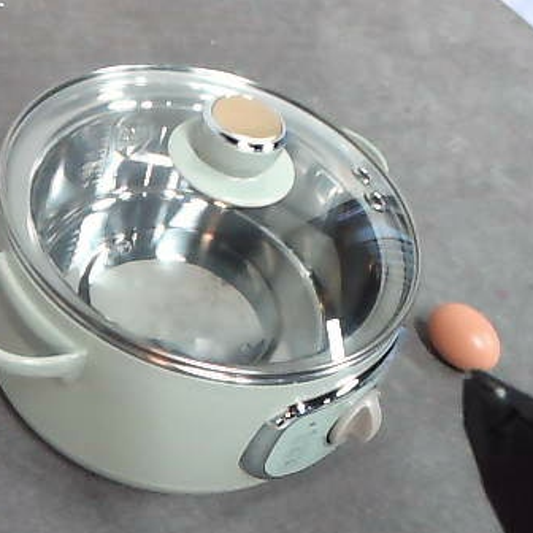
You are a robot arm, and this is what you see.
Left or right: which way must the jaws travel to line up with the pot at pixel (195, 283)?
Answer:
My answer: left.
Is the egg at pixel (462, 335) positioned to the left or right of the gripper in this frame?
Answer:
Going by the photo, right.
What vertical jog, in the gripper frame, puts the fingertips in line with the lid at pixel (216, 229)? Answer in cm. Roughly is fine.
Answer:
Shift 9 centimetres down.
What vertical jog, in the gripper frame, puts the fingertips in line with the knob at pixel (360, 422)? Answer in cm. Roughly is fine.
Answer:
Move the gripper 15 centimetres down.
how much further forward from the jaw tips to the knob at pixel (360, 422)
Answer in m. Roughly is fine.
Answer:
0.21 metres in the pointing direction.
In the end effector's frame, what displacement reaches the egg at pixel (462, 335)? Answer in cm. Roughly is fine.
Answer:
The gripper should go 18 centimetres to the right, 17 centimetres down and 37 centimetres forward.
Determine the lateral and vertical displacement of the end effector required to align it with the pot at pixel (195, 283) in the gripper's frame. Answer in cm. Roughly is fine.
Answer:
Aligning the claw with the pot at pixel (195, 283) in the end effector's frame takes 2 centimetres to the left and 13 centimetres down.
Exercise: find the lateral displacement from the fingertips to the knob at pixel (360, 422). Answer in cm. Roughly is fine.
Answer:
Roughly 7 centimetres to the right.
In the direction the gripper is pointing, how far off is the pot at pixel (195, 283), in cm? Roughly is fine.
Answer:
About 36 centimetres.
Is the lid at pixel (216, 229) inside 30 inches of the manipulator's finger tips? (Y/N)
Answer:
Y.
